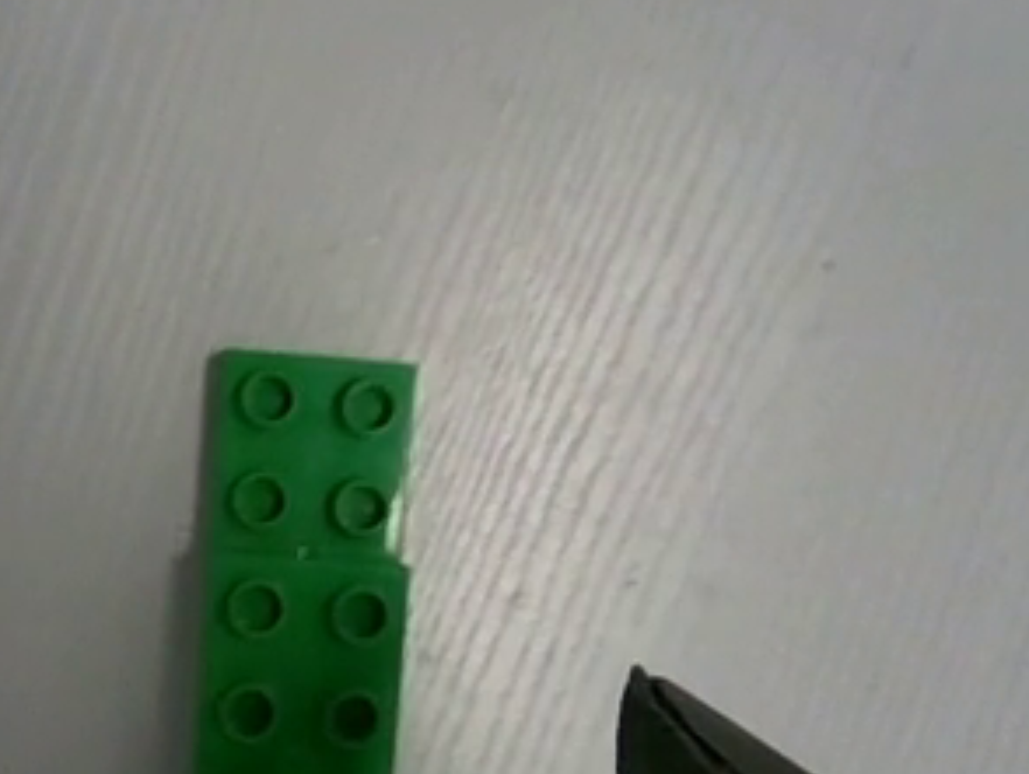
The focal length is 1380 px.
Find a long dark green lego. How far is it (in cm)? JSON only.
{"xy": [306, 600], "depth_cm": 21.2}
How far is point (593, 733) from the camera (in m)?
0.238
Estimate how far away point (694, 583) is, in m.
0.238
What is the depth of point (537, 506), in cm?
23.4
